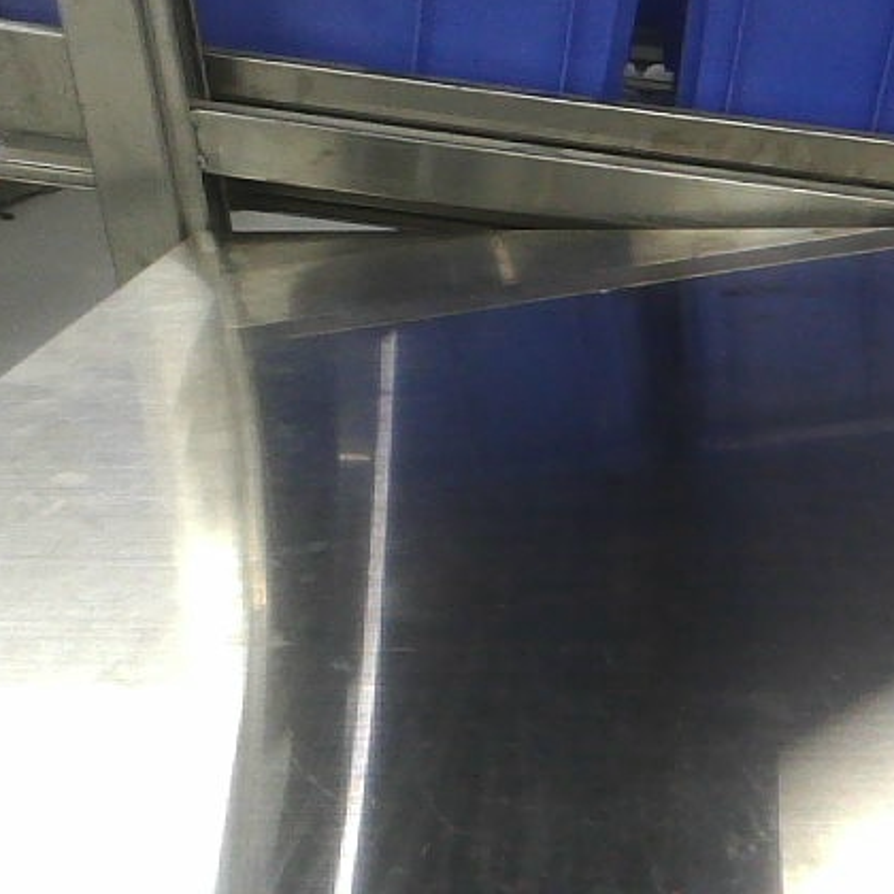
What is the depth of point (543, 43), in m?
0.70
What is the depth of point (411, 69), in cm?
70.9
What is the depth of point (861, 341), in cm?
76.6
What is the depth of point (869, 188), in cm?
68.8
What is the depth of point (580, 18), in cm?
68.8
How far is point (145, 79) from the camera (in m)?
0.63
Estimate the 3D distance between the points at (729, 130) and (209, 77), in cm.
33.7
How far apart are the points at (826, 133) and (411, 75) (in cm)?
28.3
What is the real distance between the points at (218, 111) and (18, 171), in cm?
17.5
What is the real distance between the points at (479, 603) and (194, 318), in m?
0.45
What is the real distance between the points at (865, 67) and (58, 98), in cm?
53.2
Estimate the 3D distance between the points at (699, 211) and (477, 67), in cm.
18.4
